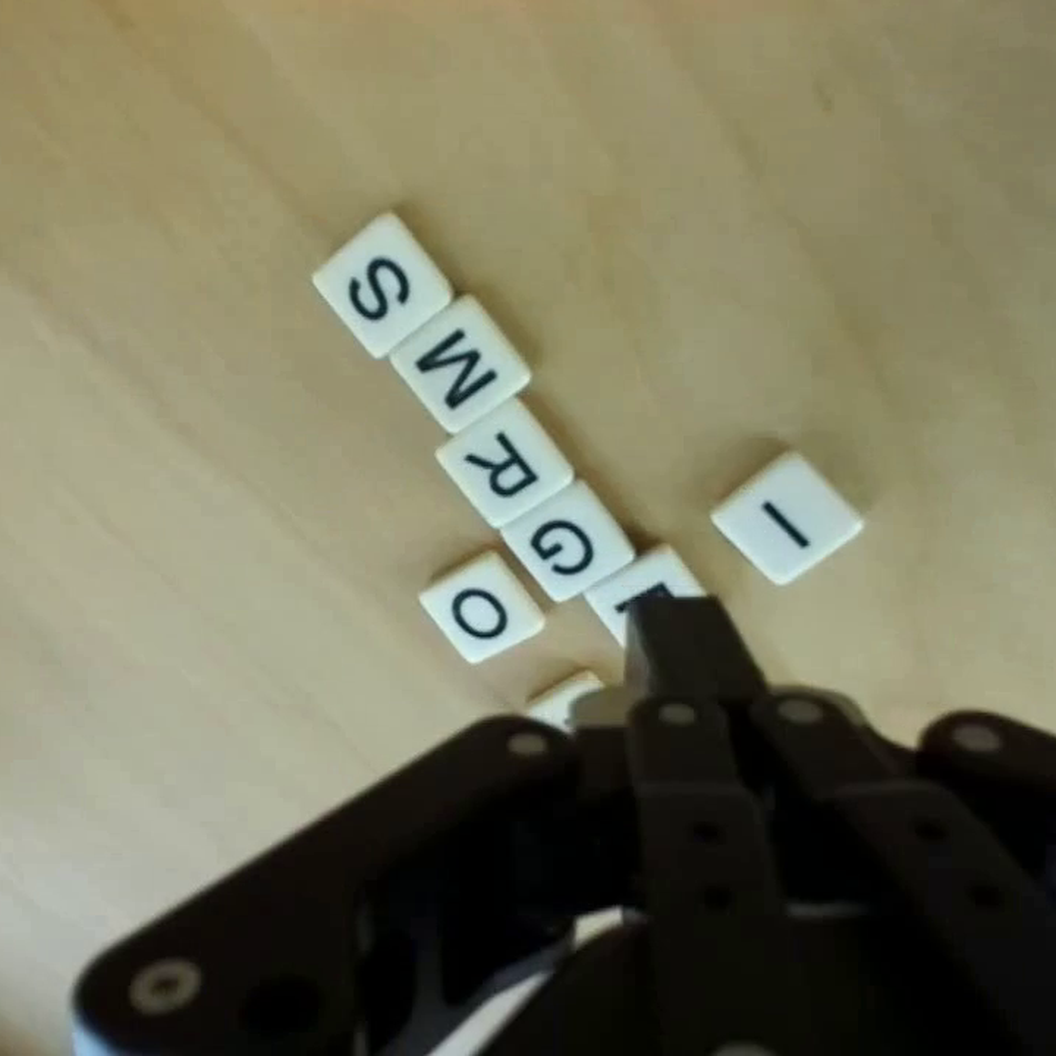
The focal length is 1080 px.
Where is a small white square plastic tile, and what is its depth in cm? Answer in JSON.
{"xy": [486, 613], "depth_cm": 20.8}
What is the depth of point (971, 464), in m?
0.17
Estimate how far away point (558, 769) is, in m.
0.12
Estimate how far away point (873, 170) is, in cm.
15.8
